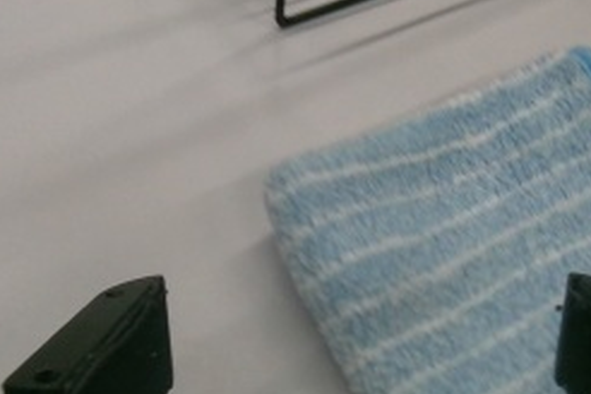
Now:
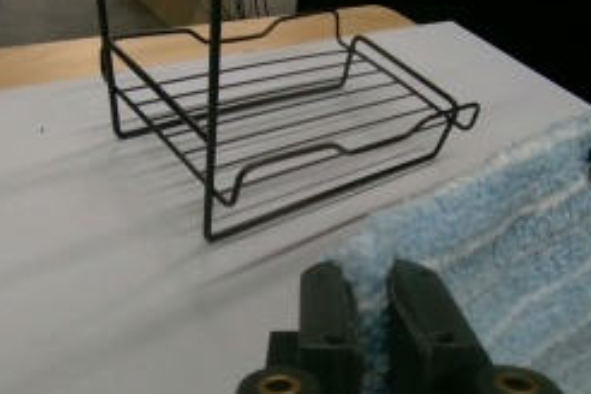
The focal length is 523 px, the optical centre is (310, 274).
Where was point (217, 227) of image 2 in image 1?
[291, 10]
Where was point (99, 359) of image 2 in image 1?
[166, 147]
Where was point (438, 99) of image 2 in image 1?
out of view
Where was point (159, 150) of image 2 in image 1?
out of view
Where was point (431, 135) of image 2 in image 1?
out of view
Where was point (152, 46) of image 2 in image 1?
out of view
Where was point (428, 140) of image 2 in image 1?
out of view
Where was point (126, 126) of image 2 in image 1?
out of view
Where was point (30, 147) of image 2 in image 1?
out of view
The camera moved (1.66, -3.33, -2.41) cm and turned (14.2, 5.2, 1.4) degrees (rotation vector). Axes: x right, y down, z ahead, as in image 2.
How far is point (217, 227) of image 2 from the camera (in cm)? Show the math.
In image 1: (291, 10)
Lens distortion: small
Without the rotation = (291, 10) rotated by (-14.2, -5.2, -1.4) degrees = (242, 157)
Parallax in y = 157 − 227 = -70 px
Pixels from centre = 157 − 274 = -117 px
Depth = (focal length × move down − pixels from centre × move ahead) / parallax = (523 × (-3.33) − (-117) × (-2.41)) / (-70) = (-1741.59 − 281.97) / (-70) = -2023.56 / (-70) = 28.9 cm
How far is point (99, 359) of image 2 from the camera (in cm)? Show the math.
In image 1: (166, 147)
Lens distortion: small
Without the rotation = (166, 147) rotated by (-14.2, -5.2, -1.4) degrees = (117, 281)
Parallax in y = 281 − 359 = -78 px
Pixels from centre = 281 − 274 = 7 px
Depth = (focal length × move down − pixels from centre × move ahead) / parallax = (523 × (-3.33) − 7 × (-2.41)) / (-78) = (-1741.59 − (-16.87)) / (-78) = -1724.72 / (-78) = 22.1 cm
